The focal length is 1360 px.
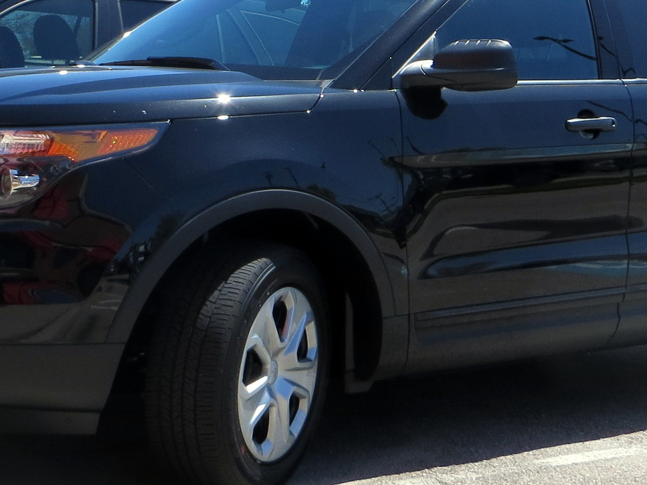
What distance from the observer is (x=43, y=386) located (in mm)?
3706

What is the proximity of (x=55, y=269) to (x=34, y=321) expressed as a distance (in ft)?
0.49

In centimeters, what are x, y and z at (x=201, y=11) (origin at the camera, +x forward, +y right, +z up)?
(516, -47, 88)

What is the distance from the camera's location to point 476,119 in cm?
452

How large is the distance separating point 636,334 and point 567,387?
922 millimetres

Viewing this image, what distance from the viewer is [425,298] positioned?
436cm

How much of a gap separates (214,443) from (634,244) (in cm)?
192

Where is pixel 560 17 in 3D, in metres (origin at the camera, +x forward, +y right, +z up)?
(5.05, 0.88, 0.84)

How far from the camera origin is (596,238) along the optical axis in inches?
191

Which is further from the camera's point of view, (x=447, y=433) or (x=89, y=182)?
(x=447, y=433)

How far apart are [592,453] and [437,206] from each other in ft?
3.67

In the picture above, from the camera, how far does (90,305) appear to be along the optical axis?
12.0 ft

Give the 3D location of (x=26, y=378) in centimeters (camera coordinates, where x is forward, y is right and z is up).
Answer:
(369, -80, -36)

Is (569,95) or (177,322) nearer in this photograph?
(177,322)

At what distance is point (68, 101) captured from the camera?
12.5ft

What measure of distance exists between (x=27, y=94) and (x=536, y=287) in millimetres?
1853

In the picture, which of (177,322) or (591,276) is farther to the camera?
(591,276)

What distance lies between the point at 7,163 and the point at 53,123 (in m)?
0.17

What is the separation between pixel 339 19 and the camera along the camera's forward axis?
472 cm

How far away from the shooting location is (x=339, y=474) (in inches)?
175

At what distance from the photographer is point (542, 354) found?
15.9 feet
